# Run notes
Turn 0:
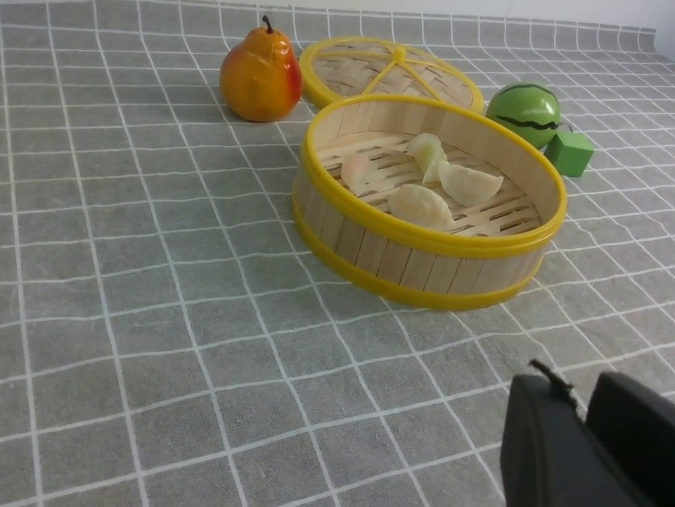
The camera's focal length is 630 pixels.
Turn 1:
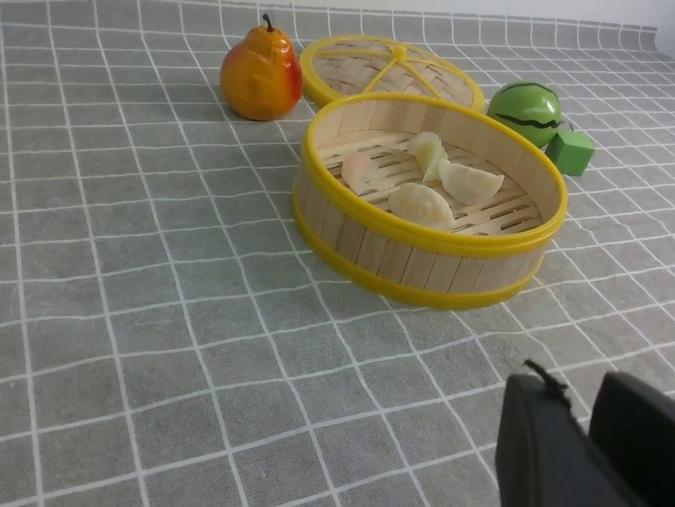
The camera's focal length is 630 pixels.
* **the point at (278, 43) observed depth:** 59.4 centimeters
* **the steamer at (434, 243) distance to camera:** 44.8 centimeters
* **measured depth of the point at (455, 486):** 37.1 centimeters
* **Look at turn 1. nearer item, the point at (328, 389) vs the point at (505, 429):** the point at (505, 429)
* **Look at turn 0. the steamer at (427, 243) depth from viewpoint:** 44.9 centimeters
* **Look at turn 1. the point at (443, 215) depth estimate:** 49.5 centimeters
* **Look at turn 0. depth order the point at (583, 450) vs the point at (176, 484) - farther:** the point at (176, 484)
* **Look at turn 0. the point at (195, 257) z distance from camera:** 47.1 centimeters
